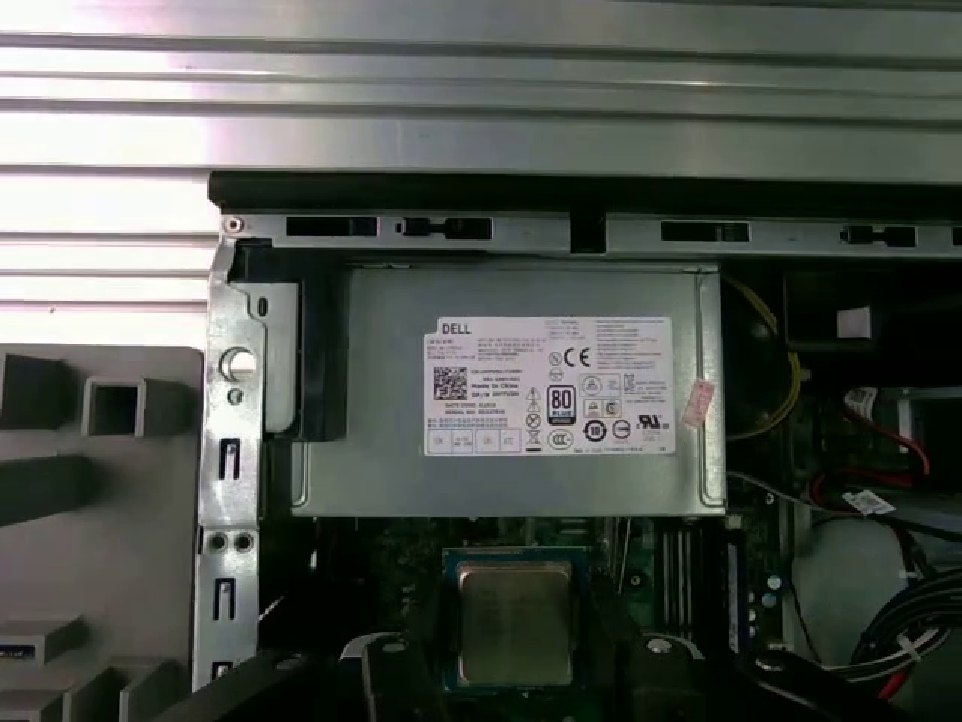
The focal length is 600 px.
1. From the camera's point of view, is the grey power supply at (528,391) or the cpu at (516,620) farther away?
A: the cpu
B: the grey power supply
B
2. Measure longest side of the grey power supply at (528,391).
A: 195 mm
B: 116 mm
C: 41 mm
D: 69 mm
B
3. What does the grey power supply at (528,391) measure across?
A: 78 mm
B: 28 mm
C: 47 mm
A
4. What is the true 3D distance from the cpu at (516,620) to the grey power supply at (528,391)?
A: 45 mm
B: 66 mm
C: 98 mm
B
